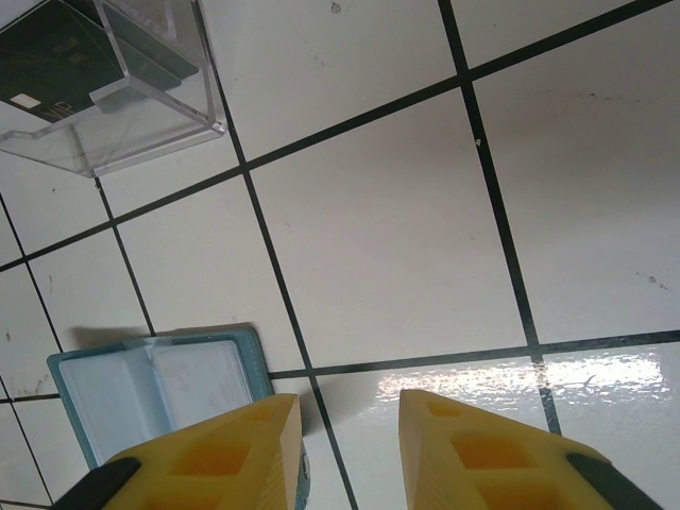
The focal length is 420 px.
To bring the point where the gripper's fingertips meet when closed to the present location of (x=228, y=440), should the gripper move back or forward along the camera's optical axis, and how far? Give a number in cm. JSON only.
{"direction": "back", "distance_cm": 2.3}

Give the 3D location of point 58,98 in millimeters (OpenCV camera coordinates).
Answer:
(-131, -75, 194)

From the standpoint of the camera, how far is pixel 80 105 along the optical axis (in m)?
0.200

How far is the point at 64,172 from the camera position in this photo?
0.244 metres

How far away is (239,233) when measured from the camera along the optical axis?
0.653 ft

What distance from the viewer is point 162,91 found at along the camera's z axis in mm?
159

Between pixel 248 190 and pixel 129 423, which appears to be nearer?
pixel 248 190

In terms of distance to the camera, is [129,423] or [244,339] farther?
[129,423]

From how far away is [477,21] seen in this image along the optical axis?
0.137 metres

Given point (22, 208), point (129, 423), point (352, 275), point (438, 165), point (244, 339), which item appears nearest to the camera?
point (438, 165)

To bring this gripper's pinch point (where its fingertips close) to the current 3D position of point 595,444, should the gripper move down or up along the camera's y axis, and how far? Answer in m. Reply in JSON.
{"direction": "down", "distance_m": 0.033}

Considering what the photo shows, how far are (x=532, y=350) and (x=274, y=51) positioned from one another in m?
0.154

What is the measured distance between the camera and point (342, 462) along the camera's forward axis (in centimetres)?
20.5

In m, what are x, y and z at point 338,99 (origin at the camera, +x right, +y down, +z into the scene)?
(0.000, -0.062, 0.163)

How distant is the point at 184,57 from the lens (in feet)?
0.559

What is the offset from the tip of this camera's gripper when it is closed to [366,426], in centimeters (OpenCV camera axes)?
(1.0, 4.3, 10.1)

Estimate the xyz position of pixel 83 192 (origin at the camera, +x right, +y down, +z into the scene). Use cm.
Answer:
(-14.9, -3.9, 24.1)

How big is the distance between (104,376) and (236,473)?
0.222 metres

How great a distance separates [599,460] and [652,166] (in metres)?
0.104

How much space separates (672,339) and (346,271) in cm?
11.5

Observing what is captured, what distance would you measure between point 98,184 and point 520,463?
0.247 m

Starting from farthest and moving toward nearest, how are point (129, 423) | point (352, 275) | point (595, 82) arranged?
point (129, 423)
point (352, 275)
point (595, 82)

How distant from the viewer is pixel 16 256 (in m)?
0.287

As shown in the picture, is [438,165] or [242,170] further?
[242,170]

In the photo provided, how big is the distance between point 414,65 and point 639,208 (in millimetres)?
87

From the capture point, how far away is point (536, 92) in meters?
0.134

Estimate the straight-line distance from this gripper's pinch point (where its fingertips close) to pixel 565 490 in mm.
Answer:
48
